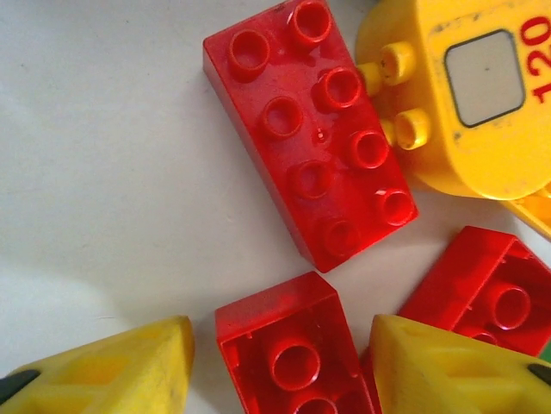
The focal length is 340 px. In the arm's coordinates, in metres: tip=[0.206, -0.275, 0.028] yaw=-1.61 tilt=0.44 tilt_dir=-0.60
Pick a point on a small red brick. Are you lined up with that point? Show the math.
Small red brick: pixel (288, 341)
Spot straight below the gripper: (281, 332)
Offset right in the image ~ 0.000 m
Offset up in the image ~ 0.002 m
Image right, in the arm's axes = (cos(yaw), sin(yaw)) = (cos(-1.61), sin(-1.61)) = (-0.039, -0.999)
Image up, in the arm's axes = (-sin(yaw), cos(yaw)) = (0.999, -0.039)
Move = offset right * image right + offset up * image up = 0.000 * (-0.039, -0.999) + 0.002 * (0.999, -0.039) = (0.002, 0.000) m
Target = tip + move = (0.206, -0.275) + (0.002, 0.000) = (0.208, -0.275) m
Length of the move = sqrt(0.002**2 + 0.000**2) = 0.002 m
Lined up (within 0.02 m)? 0.002 < 0.02, so yes
